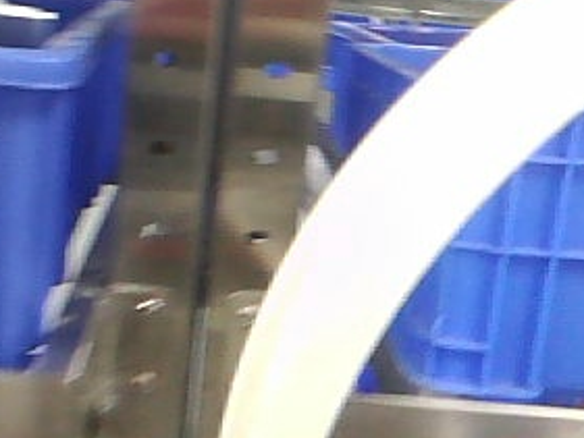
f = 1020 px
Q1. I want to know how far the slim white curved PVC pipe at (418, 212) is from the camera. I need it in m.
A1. 0.095 m.

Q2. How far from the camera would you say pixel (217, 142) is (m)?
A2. 0.509 m.

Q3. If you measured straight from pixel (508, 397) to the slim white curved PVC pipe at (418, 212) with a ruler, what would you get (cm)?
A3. 47.8 cm.

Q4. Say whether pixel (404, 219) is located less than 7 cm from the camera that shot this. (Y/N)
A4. N.

